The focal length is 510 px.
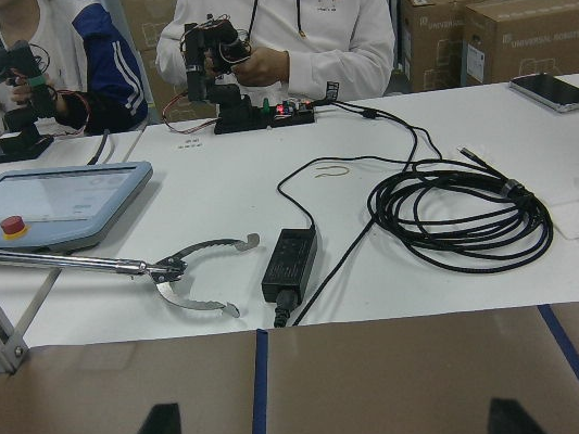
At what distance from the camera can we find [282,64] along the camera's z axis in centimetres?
121.1

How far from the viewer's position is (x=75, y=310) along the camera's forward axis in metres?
0.61

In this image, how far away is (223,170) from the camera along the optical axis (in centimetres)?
86.4

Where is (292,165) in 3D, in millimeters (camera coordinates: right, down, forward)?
(5, -86, 846)

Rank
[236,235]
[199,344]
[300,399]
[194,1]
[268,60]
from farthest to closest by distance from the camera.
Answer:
[194,1] > [268,60] > [236,235] > [199,344] > [300,399]

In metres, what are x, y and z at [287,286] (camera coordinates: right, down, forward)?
(-0.002, 0.078, 0.558)

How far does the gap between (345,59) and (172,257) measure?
79.6 cm

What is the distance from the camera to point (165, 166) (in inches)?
35.65

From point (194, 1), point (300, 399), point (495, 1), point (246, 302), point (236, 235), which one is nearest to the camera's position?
point (300, 399)

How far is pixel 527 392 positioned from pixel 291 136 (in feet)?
2.18

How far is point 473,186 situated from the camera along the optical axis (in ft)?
2.33

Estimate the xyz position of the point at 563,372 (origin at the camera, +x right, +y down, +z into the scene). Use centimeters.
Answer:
(20.1, 11.5, 36.6)

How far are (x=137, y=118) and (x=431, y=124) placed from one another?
815 mm

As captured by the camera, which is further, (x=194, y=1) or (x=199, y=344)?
(x=194, y=1)

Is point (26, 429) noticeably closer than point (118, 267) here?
Yes

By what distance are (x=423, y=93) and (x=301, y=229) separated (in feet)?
1.73

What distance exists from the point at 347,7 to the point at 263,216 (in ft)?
2.48

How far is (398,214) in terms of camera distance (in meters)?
0.68

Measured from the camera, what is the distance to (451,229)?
2.084 feet

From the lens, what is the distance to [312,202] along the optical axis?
2.442ft

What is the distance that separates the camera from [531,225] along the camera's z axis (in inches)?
24.29

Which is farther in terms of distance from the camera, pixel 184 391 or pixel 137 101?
pixel 137 101

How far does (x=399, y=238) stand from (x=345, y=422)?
12.66 inches
